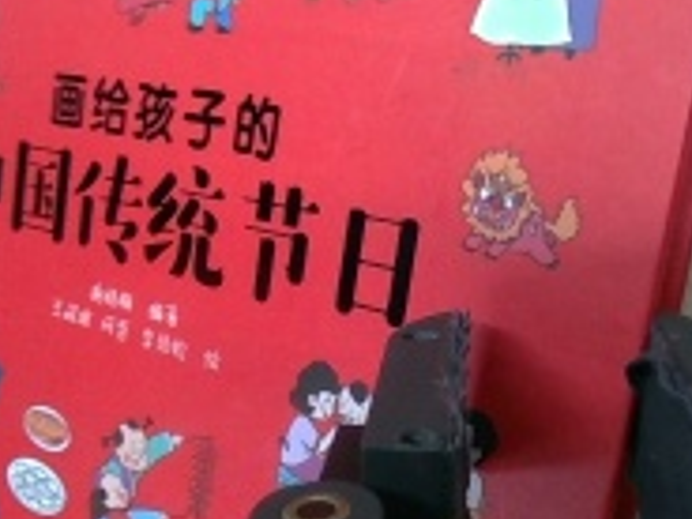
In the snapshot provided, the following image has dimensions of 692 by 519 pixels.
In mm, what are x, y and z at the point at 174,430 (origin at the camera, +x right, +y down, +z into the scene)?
(-32, 33, 160)

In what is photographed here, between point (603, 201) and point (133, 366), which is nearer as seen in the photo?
point (603, 201)

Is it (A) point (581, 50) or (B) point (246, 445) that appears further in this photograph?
(B) point (246, 445)

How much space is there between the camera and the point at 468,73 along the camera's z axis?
4.52 inches

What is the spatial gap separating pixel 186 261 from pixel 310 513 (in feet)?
0.304

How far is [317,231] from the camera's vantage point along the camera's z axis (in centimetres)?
13.5

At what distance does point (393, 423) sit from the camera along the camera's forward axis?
0.076 metres

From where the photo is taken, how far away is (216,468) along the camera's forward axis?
0.152 meters

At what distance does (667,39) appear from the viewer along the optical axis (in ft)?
0.316

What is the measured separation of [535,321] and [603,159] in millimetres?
23

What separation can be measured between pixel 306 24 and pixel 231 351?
0.057 meters

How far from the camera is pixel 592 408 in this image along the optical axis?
10.1 cm

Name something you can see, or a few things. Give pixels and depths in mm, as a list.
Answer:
- red cover [250, 122]: 146 mm

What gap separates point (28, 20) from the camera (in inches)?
7.35

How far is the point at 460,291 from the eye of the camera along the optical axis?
11.5cm

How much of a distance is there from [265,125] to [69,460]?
0.084 metres

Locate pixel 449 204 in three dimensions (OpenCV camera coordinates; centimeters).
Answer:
(1.5, -0.8, 11.7)

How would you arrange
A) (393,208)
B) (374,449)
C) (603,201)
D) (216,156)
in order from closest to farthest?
(374,449) < (603,201) < (393,208) < (216,156)
